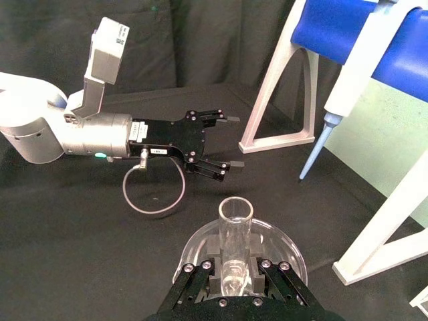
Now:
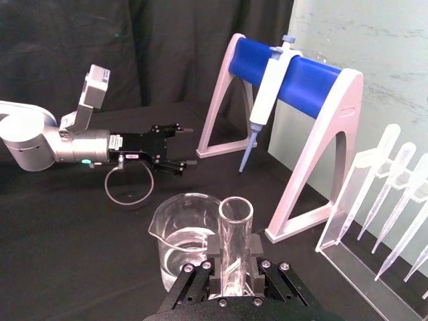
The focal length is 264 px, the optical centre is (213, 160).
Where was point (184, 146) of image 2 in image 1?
[226, 138]
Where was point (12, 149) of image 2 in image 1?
[6, 136]
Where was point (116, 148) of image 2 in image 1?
[139, 140]
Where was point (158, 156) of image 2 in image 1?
[192, 153]
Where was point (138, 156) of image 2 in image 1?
[166, 152]
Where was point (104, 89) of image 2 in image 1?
[118, 56]
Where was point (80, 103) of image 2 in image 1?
[87, 76]
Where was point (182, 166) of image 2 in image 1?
[224, 168]
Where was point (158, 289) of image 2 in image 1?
out of view
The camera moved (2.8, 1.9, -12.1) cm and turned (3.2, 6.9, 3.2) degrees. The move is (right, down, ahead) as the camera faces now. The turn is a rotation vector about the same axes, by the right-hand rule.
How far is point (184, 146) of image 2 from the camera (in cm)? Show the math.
In image 1: (226, 138)
Lens distortion: small
Corrected for the turn = (226, 138) rotated by (-3.2, -6.9, -3.2) degrees = (193, 153)
Disparity in x = 193 - 184 = 9 px, too small to triangulate
Estimated depth ≈ 68.5 cm
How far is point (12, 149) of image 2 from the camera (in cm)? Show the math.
In image 1: (6, 136)
Lens distortion: small
Corrected for the turn = (6, 136) rotated by (-3.2, -6.9, -3.2) degrees = (-51, 163)
Disparity in x = -51 - 12 = -63 px
Pixels from centre = -51 - 213 = -264 px
Depth = (focal length × move right - pixels from centre × move ahead) / disparity = (264 × 2.8 - (-264) × (-12.1)) / (-63) = (739.2 - 3194.4) / (-63) = -2455.2 / (-63) = 39.0 cm
